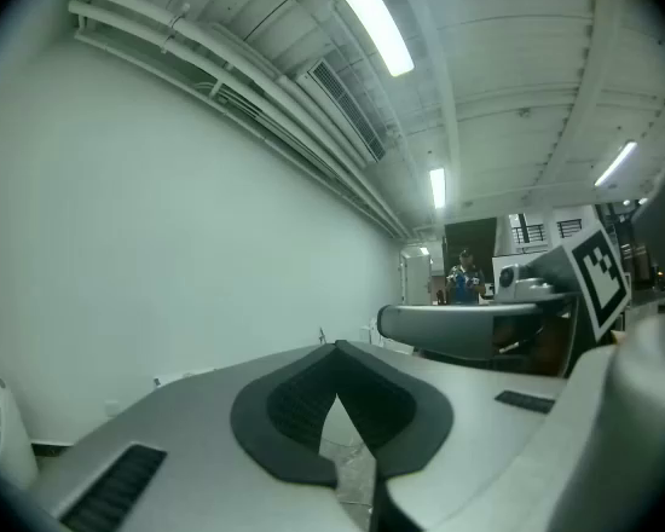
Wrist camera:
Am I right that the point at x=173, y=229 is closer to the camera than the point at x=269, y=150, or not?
Yes
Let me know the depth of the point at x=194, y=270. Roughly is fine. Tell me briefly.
That's 1002 millimetres.
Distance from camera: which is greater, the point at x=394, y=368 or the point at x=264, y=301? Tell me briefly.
The point at x=264, y=301, it's more distant.
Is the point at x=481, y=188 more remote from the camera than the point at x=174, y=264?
Yes
